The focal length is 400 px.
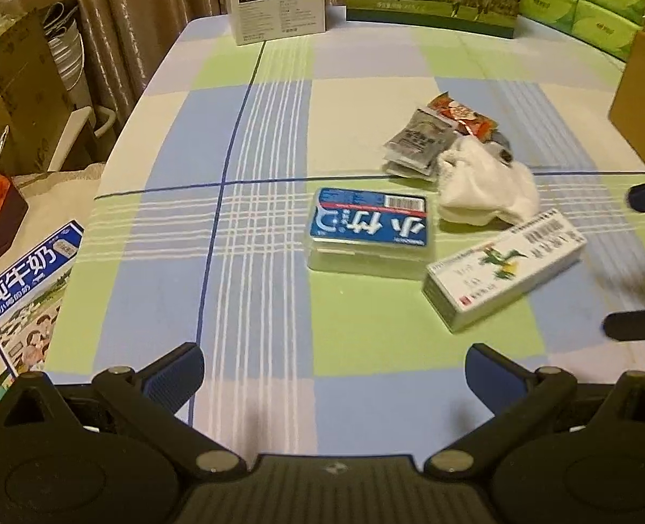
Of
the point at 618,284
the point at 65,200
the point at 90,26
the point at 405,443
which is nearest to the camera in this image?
the point at 405,443

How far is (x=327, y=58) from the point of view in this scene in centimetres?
47.7

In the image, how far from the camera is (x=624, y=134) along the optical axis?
371 millimetres

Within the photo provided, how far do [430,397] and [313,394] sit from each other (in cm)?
6.9

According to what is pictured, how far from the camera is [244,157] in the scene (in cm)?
35.9

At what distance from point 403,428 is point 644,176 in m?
0.39

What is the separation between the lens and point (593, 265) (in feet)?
0.88

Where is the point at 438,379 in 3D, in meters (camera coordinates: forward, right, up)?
(0.228, 0.069, -0.071)

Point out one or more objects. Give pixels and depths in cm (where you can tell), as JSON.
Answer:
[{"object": "white cloth", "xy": [486, 190], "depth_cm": 27.8}, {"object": "blue-labelled clear box", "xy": [371, 231]}]

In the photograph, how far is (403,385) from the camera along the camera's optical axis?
22.7 centimetres

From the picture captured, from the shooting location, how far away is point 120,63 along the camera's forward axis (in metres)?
1.32

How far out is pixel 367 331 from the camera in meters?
0.25

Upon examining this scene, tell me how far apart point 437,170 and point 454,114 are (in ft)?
0.29

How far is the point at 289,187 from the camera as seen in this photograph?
13.12 inches

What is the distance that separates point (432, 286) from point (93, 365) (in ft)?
0.77

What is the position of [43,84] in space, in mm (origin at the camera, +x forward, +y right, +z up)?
(908, -851, 524)

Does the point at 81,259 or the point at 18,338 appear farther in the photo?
the point at 18,338

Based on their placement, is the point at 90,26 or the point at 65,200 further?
the point at 90,26
